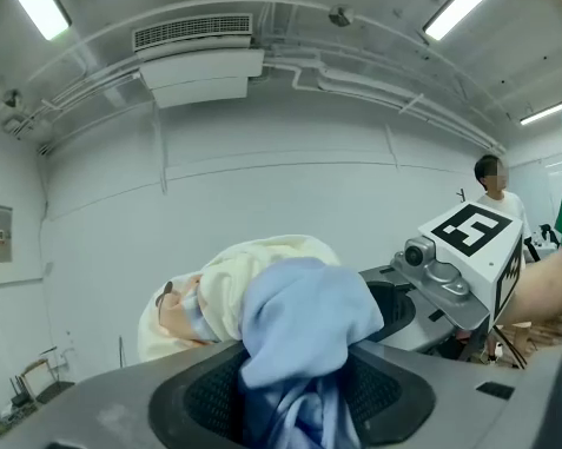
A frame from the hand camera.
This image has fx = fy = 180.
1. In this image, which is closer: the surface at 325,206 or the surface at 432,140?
The surface at 325,206
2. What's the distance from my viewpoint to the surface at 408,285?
0.13 m
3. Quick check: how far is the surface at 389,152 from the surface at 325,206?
1.23 m
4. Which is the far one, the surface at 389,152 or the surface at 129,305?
The surface at 389,152
